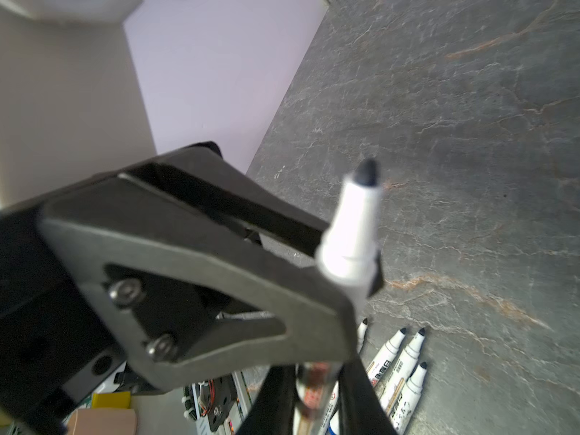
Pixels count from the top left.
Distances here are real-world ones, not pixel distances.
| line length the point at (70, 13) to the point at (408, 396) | 0.279 m |
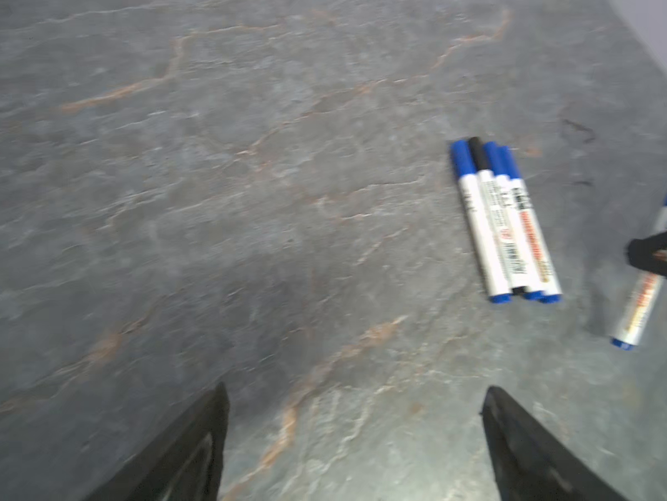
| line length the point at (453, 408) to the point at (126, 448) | 0.193 m |
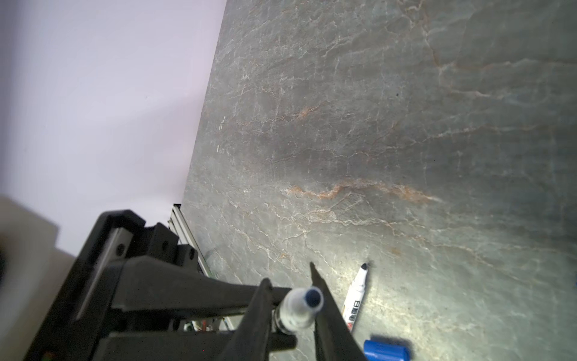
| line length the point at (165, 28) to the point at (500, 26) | 0.634 m |
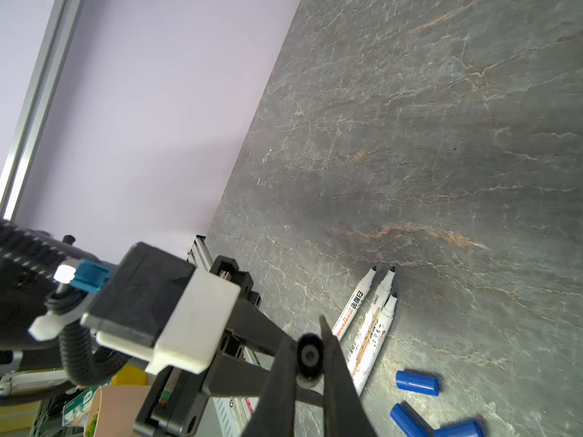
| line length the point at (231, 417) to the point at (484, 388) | 0.389 m |
